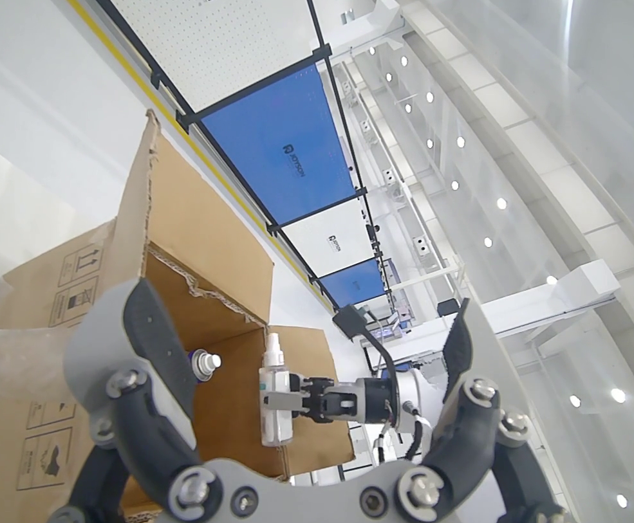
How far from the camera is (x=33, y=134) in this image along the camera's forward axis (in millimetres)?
1055

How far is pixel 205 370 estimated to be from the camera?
389 millimetres

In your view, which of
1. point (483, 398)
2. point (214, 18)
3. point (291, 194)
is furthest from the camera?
point (291, 194)

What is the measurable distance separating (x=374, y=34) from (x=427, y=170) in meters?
3.133

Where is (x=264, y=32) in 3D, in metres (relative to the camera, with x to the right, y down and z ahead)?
(-0.321, -1.397, 1.921)

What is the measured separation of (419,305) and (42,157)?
22.067 ft

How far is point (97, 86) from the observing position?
1482 millimetres

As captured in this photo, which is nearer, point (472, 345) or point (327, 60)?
point (472, 345)

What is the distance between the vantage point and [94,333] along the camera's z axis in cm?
8.1

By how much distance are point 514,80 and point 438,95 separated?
5.750 feet

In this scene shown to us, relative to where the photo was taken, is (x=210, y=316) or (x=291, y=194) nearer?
(x=210, y=316)

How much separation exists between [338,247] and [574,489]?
606.7 centimetres

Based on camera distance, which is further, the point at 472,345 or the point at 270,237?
the point at 270,237

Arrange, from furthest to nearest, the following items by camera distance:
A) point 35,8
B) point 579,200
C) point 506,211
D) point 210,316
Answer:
point 506,211 > point 579,200 > point 35,8 > point 210,316

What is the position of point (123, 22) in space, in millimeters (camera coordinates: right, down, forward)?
(-1087, -1345, 1707)

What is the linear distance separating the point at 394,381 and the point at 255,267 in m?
0.277

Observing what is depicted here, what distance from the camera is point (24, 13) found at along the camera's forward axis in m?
1.167

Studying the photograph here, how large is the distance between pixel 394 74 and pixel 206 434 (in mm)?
9309

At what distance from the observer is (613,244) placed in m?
4.593

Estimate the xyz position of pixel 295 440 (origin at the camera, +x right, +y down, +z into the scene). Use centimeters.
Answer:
(-3.2, 27.6, 44.8)

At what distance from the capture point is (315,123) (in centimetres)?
249.6

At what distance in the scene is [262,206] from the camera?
10.125ft

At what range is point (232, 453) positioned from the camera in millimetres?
438
